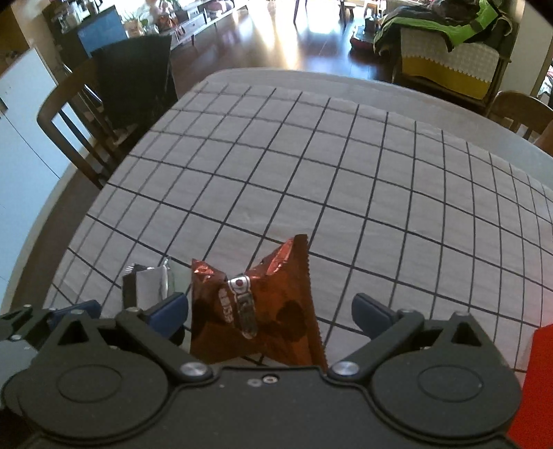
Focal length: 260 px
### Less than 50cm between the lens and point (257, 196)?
yes

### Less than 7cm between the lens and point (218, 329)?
no

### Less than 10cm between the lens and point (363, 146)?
no

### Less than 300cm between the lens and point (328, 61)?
yes

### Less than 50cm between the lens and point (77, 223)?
no

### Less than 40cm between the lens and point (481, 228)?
yes

